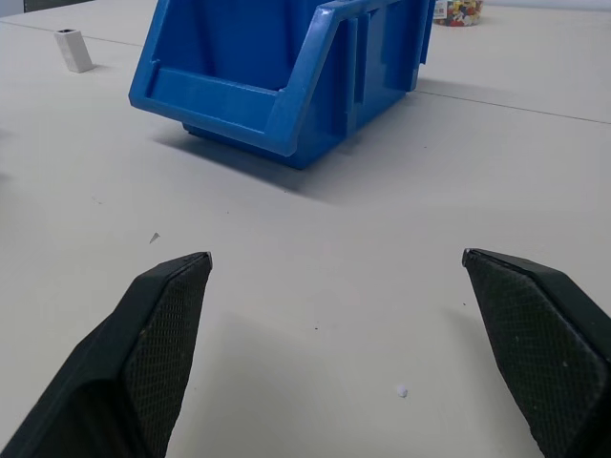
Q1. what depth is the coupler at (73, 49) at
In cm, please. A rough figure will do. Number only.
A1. 35

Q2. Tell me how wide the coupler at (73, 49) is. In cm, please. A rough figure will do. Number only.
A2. 2

